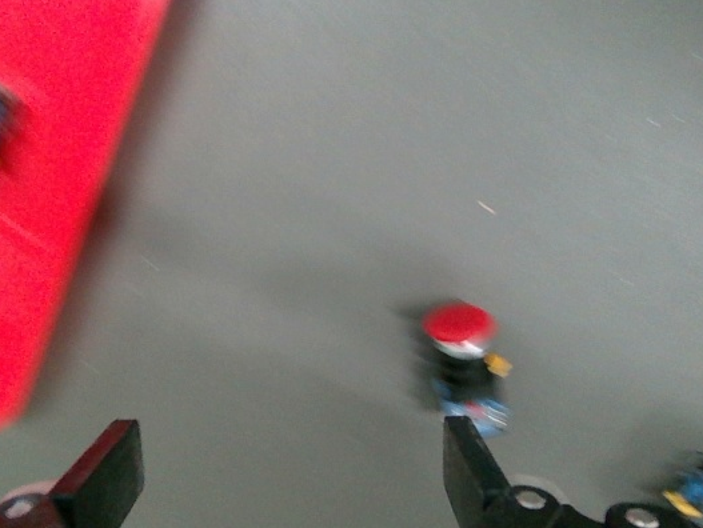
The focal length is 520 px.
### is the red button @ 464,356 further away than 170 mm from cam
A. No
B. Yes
B. Yes

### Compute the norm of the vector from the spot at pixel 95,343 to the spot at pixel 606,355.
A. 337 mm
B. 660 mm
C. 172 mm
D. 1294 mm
A. 337 mm

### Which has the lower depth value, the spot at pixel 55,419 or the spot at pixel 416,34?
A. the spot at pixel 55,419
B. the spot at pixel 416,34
B. the spot at pixel 416,34

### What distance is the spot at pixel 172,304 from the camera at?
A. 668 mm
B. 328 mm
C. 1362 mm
B. 328 mm

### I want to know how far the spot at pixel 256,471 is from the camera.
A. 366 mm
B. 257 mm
A. 366 mm

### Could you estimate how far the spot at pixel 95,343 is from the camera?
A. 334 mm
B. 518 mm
A. 334 mm

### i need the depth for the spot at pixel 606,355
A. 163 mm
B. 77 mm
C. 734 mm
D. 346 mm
D. 346 mm

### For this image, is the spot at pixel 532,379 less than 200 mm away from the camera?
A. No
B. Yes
A. No

